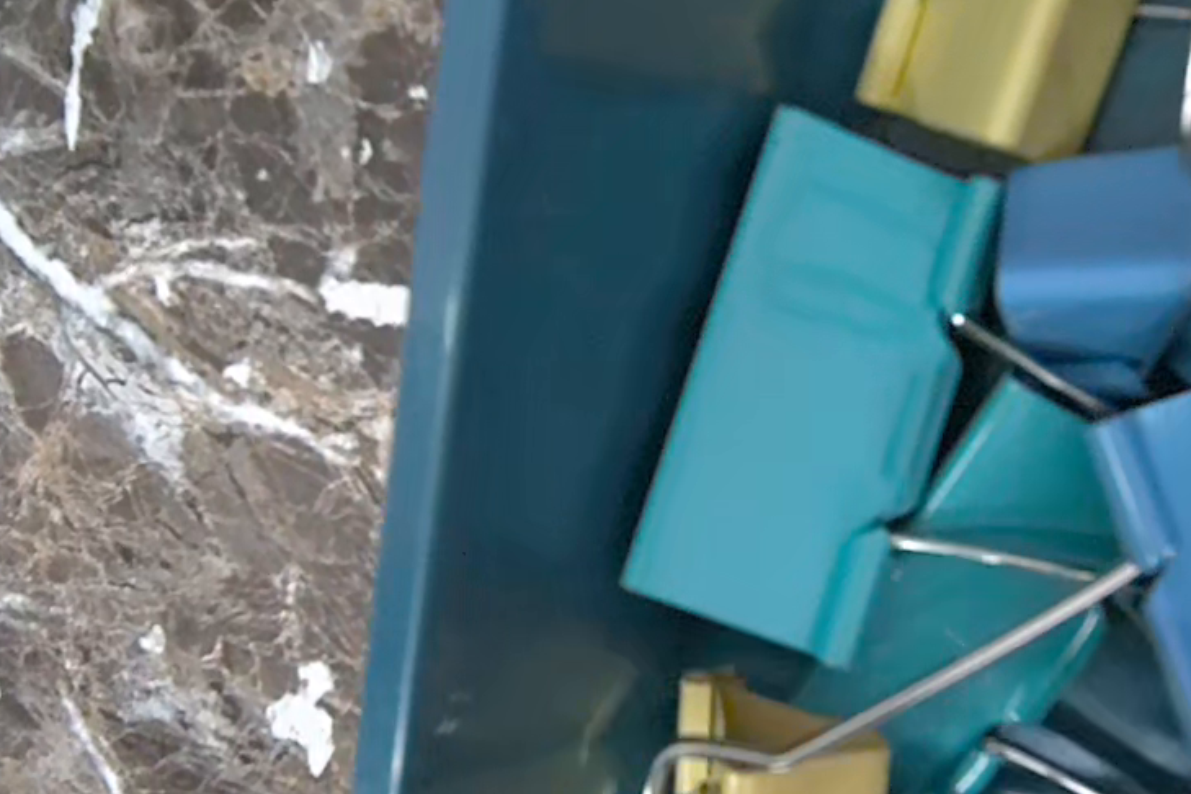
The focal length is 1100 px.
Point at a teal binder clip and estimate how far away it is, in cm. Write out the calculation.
Location: (822, 381)
Edge pixels: (740, 627), (897, 156)
Span in pixels = sqrt((897 - 740)^2 + (627 - 156)^2) = 496 px
Physical span ≈ 4.9 cm
Depth = focal length * physical span / span in pixels = 1100 * 4.9 / 496 = 10.9 cm
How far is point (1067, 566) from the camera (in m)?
0.117
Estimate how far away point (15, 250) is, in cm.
20.2
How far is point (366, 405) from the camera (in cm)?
17.5
